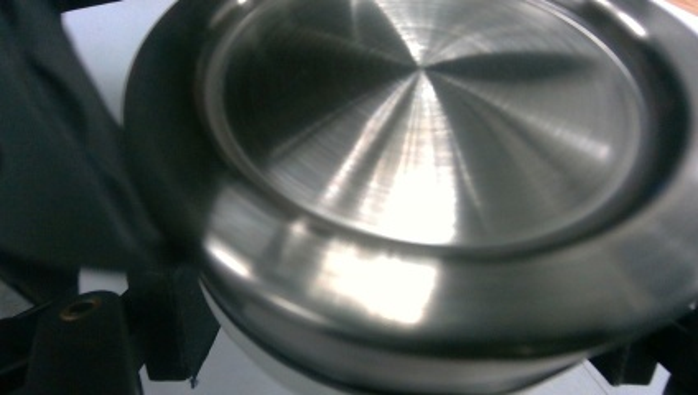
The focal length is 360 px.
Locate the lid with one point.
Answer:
(428, 148)

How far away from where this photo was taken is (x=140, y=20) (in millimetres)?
320

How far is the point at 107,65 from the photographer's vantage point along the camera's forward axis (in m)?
0.288
